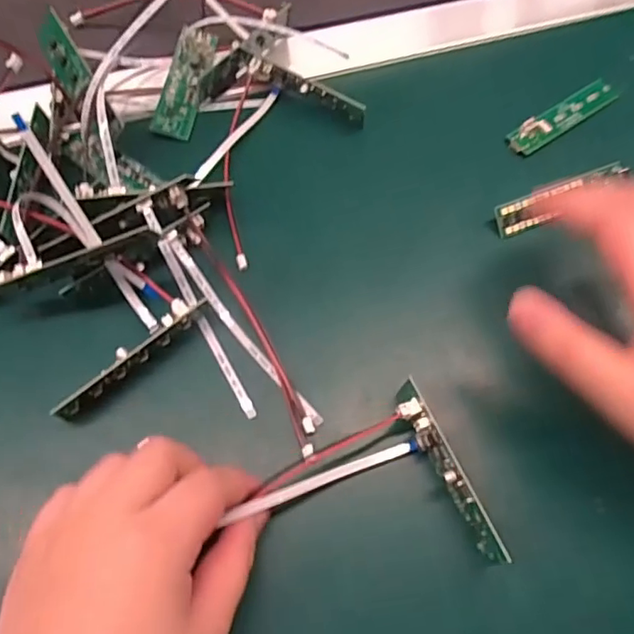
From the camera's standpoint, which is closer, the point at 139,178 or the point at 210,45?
the point at 139,178

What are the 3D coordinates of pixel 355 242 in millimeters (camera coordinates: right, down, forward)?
(22, -43, 325)

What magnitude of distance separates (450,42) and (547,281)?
0.568ft

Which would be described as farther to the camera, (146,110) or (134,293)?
(146,110)

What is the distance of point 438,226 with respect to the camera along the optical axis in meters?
0.335

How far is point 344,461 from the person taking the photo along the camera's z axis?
0.256m

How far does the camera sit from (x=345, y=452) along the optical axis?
0.258m

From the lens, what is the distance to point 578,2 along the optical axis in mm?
356

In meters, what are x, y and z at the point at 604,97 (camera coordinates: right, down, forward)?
(0.179, -0.137, 0.355)

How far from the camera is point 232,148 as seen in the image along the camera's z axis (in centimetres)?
32.3

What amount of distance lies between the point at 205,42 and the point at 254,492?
0.882ft

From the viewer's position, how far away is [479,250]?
0.324 meters

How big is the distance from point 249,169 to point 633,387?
222 millimetres

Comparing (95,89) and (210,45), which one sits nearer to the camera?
(95,89)

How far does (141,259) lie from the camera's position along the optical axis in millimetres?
287

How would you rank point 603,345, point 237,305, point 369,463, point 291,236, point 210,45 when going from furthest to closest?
1. point 210,45
2. point 291,236
3. point 237,305
4. point 369,463
5. point 603,345

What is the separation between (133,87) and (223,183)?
4.02 inches

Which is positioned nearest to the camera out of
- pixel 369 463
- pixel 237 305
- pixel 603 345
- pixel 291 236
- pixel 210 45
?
pixel 603 345

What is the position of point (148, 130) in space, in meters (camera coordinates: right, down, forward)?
(-0.096, -0.106, 0.324)

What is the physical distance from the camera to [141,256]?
28.7 cm

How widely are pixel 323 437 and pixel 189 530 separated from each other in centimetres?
8.7

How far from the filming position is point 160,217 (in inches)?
10.75

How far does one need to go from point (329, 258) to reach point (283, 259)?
0.026m
